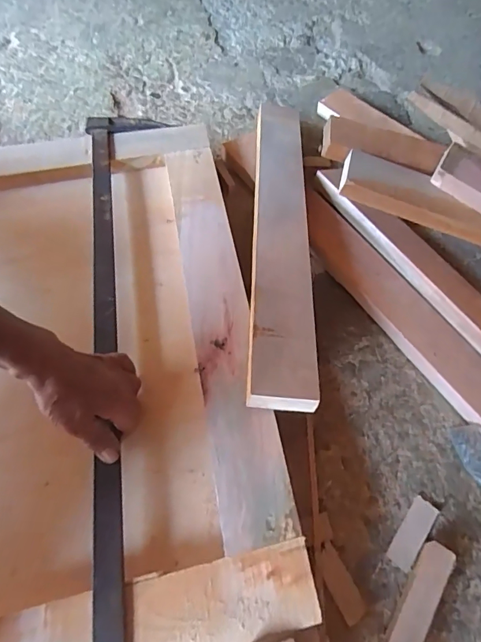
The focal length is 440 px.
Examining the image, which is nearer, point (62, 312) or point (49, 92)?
point (62, 312)

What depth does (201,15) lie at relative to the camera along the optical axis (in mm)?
1102

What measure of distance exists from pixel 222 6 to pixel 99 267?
94.1 cm

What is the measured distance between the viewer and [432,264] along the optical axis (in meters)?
0.695

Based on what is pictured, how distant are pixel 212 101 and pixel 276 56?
0.242 meters

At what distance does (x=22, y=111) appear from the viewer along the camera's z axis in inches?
36.40

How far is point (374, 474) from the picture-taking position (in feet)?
1.881

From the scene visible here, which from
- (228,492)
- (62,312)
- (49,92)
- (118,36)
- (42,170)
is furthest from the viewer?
(118,36)

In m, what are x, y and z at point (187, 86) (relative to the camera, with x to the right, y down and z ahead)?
(-0.118, -0.529, 0.960)

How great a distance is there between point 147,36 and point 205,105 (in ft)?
0.963

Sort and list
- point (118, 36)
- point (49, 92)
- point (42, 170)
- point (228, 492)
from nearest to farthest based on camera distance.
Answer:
point (228, 492) → point (42, 170) → point (49, 92) → point (118, 36)

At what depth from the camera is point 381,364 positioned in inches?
25.07

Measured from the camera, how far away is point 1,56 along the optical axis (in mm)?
1028

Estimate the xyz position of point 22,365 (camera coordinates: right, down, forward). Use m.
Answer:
(-0.196, 0.037, 0.432)

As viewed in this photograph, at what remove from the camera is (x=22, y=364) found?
431mm

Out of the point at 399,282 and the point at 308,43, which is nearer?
the point at 399,282

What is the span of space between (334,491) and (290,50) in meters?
1.004

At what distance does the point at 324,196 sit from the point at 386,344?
27.4 cm

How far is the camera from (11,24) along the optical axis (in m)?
1.074

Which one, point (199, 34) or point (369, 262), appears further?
point (199, 34)

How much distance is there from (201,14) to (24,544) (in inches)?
47.18

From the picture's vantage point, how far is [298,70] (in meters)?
0.996

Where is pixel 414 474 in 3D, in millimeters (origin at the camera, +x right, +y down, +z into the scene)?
(221, 191, 570)
